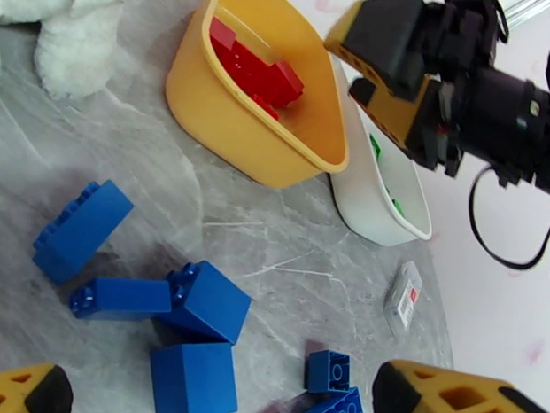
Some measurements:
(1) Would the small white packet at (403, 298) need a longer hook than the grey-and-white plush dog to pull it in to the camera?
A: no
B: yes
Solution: B
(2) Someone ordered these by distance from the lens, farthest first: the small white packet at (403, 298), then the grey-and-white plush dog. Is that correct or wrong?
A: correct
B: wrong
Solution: A
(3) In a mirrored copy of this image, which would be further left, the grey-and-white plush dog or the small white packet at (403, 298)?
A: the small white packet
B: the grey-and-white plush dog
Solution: A
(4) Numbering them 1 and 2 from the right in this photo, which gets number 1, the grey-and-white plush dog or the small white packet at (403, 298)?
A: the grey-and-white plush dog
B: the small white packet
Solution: B
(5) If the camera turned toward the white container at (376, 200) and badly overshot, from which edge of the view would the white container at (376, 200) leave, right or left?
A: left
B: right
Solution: A
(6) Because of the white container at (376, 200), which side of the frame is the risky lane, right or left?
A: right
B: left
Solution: A
